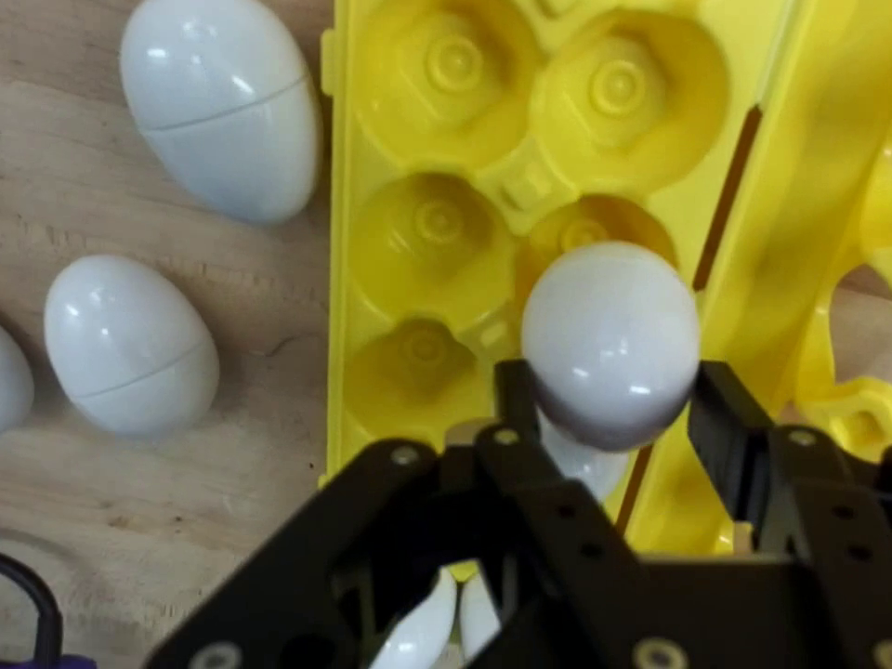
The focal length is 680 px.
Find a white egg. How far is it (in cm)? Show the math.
Location: (613, 338)
Edges: (530, 297), (675, 419)
Apparent size = √((675 − 530)² + (419 − 297)²) = 189 px
Physical size ≈ 4.6 cm
Distance from the camera = focal length × physical size ÷ apparent size = 680 × 4.6 ÷ 189 = 16.6 cm
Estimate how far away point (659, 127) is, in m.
0.182
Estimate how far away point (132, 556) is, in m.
0.305
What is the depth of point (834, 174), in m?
0.193
